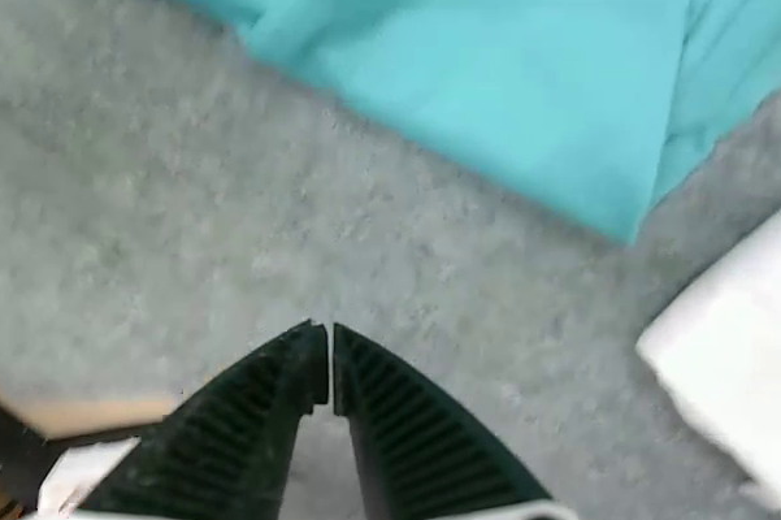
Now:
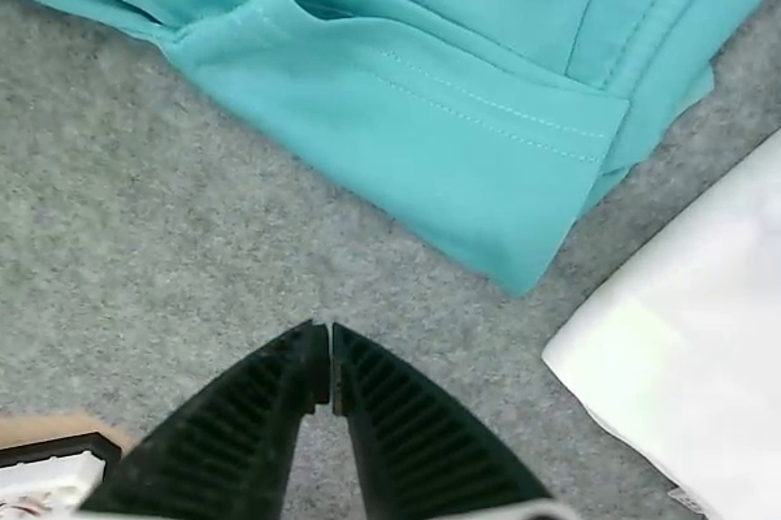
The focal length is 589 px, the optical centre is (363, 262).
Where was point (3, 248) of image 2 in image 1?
[103, 227]
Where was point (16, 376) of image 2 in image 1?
[102, 356]
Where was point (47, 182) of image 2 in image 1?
[156, 159]
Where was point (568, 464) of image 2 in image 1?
[642, 457]
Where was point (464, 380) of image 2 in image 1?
[549, 369]
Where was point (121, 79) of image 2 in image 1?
[241, 58]
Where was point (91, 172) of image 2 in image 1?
[201, 150]
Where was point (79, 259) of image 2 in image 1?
[178, 238]
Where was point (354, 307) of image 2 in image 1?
[447, 293]
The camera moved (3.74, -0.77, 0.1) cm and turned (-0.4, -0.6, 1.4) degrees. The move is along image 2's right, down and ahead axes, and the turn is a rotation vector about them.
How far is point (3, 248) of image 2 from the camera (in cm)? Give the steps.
In image 1: (103, 227)
Lens distortion: small
Corrected for the turn = (103, 227) rotated by (0.4, 0.6, -1.4) degrees = (109, 229)
Shift in x = 109 - 3 = 106 px
Pixels from centre = 109 - 363 = -254 px
Depth = (focal length * move right - pixels from centre * move ahead) / shift = (589 * 3.74 - (-254) * 0.1) / 106 = (2202.86 - (-25.4)) / 106 = 2228.26 / 106 = 21.0 cm
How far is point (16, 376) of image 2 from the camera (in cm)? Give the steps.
In image 1: (102, 356)
Lens distortion: small
Corrected for the turn = (102, 356) rotated by (0.4, 0.6, -1.4) degrees = (112, 358)
Shift in x = 112 - 16 = 96 px
Pixels from centre = 112 - 363 = -251 px
Depth = (focal length * move right - pixels from centre * move ahead) / shift = (589 * 3.74 - (-251) * 0.1) / 96 = (2202.86 - (-25.1)) / 96 = 2227.96 / 96 = 23.2 cm
